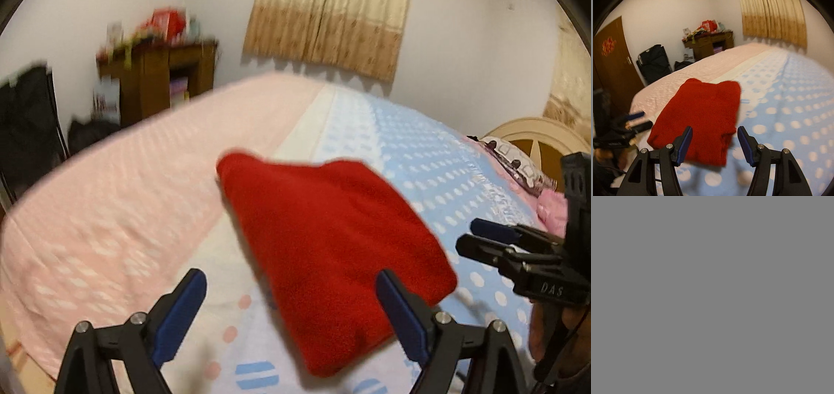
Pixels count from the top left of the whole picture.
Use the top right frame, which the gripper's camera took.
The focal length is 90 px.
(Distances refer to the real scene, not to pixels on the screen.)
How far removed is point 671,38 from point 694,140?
206.7 cm

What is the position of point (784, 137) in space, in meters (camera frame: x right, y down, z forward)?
(0.153, 0.074, 0.150)

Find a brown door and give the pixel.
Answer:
[611, 60]

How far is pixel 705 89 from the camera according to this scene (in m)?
0.259

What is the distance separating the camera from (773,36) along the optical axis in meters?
1.201

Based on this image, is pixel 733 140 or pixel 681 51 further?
pixel 681 51

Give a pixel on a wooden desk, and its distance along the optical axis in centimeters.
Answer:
(710,43), 152.5 centimeters

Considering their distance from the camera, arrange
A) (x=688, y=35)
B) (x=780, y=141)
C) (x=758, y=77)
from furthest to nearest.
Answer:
(x=688, y=35) > (x=758, y=77) > (x=780, y=141)

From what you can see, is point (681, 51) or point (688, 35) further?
point (681, 51)

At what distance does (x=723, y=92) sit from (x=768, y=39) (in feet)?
6.967

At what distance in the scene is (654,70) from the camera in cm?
136.8

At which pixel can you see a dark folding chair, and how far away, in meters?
[654, 63], 1.316 meters

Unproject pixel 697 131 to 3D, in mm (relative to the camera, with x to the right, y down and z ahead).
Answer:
(-30, 51, 161)

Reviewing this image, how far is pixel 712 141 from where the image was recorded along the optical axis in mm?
142

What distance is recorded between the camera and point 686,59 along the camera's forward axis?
1.822 m

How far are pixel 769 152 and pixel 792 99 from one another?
26.9 cm

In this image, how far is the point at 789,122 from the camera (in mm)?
172

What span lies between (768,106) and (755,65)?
1.004 ft

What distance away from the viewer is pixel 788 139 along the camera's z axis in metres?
0.144

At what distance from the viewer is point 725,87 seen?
24.8 centimetres
